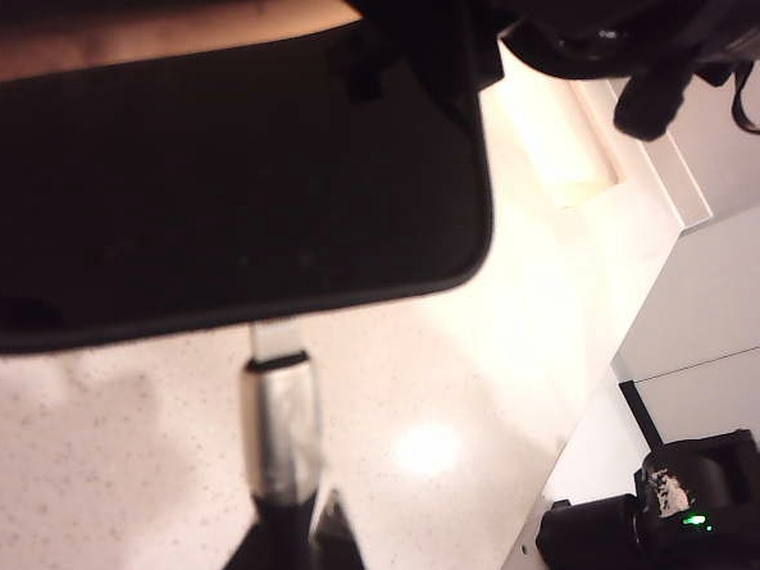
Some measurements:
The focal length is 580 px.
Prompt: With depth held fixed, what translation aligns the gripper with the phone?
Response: left: 1.0 centimeters, up: 5.7 centimeters

